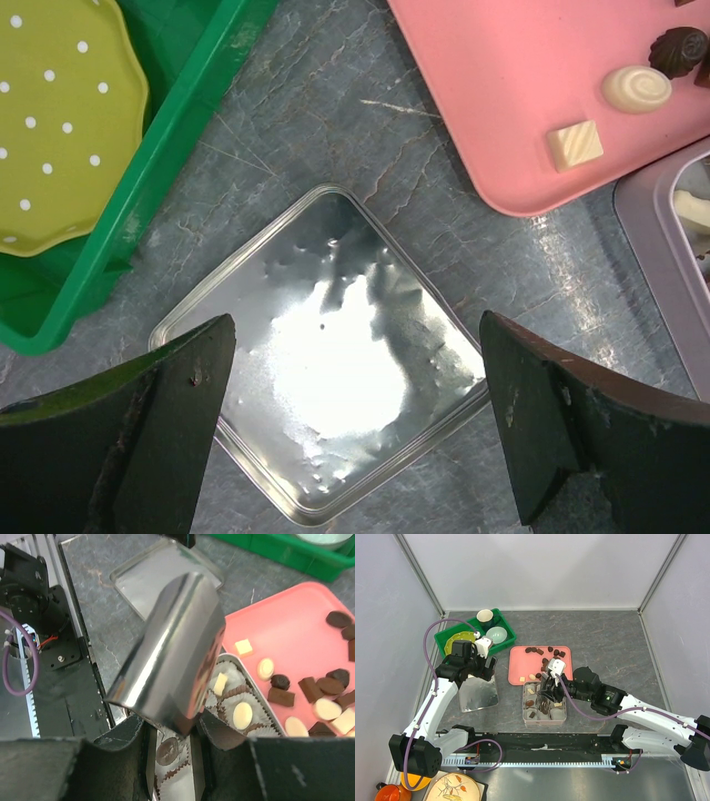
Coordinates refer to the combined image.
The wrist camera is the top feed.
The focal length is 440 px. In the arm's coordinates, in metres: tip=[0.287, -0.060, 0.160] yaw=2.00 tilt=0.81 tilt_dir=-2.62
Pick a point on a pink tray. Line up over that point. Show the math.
Pink tray: pixel (499, 101)
Spot straight below the gripper: (379, 279)
Gap right in the image ≈ 0.077 m
Gap up in the image ≈ 0.115 m
Image right, in the arm's axes = (cos(yaw), sin(yaw)) = (cos(2.00), sin(2.00)) = (-0.416, 0.909)
Image up, in the arm's axes = (-sin(yaw), cos(yaw)) = (-0.909, -0.416)
Move = gap right · image right + gap up · image up = 0.077 · (-0.416, 0.909) + 0.115 · (-0.909, -0.416) = (-0.137, 0.022) m
Target = tip + move = (0.287, -0.060) + (-0.137, 0.022) = (0.150, -0.038) m
Distance to move = √((-0.137)² + 0.022²) = 0.139 m
Lined up already (within 0.02 m)? 0.139 ≥ 0.02, so no
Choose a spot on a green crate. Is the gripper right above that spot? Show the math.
Green crate: pixel (167, 177)
Spot straight below the gripper: (379, 279)
Gap right in the image ≈ -0.136 m
Gap up in the image ≈ 0.068 m
Image right, in the arm's axes = (cos(yaw), sin(yaw)) = (cos(2.00), sin(2.00)) = (-0.416, 0.909)
Image up, in the arm's axes = (-sin(yaw), cos(yaw)) = (-0.909, -0.416)
Move = gap right · image right + gap up · image up = -0.136 · (-0.416, 0.909) + 0.068 · (-0.909, -0.416) = (-0.005, -0.152) m
Target = tip + move = (0.287, -0.060) + (-0.005, -0.152) = (0.282, -0.212) m
Distance to move = √((-0.005)² + (-0.152)²) = 0.152 m
Lined up (within 0.02 m)? 0.152 ≥ 0.02, so no
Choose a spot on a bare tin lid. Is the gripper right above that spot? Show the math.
Bare tin lid: pixel (333, 469)
Spot straight below the gripper: (379, 279)
Gap right in the image ≈ -0.034 m
Gap up in the image ≈ -0.137 m
Image right, in the arm's axes = (cos(yaw), sin(yaw)) = (cos(2.00), sin(2.00)) = (-0.416, 0.909)
Image up, in the arm's axes = (-sin(yaw), cos(yaw)) = (-0.909, -0.416)
Move = gap right · image right + gap up · image up = -0.034 · (-0.416, 0.909) + (-0.137) · (-0.909, -0.416) = (0.139, 0.026) m
Target = tip + move = (0.287, -0.060) + (0.139, 0.026) = (0.426, -0.034) m
Distance to move = √(0.139² + 0.026²) = 0.141 m
Lined up (within 0.02 m)? 0.141 ≥ 0.02, so no
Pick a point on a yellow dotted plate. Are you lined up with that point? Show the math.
Yellow dotted plate: pixel (54, 123)
Spot straight below the gripper: (379, 279)
Gap right in the image ≈ -0.218 m
Gap up in the image ≈ 0.107 m
Image right, in the arm's axes = (cos(yaw), sin(yaw)) = (cos(2.00), sin(2.00)) = (-0.416, 0.909)
Image up, in the arm's axes = (-sin(yaw), cos(yaw)) = (-0.909, -0.416)
Move = gap right · image right + gap up · image up = -0.218 · (-0.416, 0.909) + 0.107 · (-0.909, -0.416) = (-0.007, -0.243) m
Target = tip + move = (0.287, -0.060) + (-0.007, -0.243) = (0.280, -0.303) m
Distance to move = √((-0.007)² + (-0.243)²) = 0.243 m
Lined up (within 0.02 m)? 0.243 ≥ 0.02, so no
